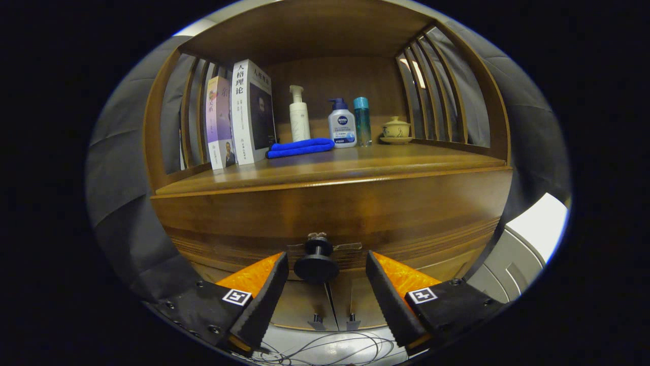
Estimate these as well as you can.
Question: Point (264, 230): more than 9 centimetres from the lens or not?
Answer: yep

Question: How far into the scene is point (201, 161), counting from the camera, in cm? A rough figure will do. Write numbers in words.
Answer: twenty-nine centimetres

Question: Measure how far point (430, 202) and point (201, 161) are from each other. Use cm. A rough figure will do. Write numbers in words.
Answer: forty-two centimetres

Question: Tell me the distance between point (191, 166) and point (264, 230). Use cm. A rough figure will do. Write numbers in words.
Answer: twenty-six centimetres

